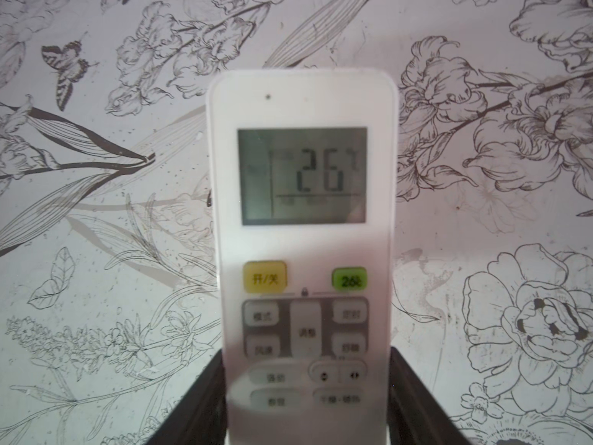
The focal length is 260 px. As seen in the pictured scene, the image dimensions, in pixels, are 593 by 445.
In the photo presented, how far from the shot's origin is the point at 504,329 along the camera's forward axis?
0.180m

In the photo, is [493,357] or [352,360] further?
[493,357]

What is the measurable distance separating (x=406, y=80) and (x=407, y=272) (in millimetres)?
153

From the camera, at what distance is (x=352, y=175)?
0.073 metres

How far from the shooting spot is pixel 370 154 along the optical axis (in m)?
0.072

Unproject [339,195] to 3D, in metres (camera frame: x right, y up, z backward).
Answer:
(0.012, 0.007, -0.074)

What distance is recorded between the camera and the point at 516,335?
0.178 metres

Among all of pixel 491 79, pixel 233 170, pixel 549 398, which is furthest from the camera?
pixel 491 79

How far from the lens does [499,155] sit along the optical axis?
195mm

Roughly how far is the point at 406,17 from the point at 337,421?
11.26 inches

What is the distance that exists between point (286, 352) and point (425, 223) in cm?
16.3

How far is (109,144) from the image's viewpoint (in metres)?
0.283

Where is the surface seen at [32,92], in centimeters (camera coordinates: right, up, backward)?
(-31.9, 14.8, -32.2)

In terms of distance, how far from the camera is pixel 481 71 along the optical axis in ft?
0.673

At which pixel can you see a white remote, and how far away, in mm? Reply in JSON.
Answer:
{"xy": [303, 246], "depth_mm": 76}

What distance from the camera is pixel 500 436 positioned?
0.173 meters

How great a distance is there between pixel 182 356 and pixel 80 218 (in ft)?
0.578

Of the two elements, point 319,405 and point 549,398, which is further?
point 549,398
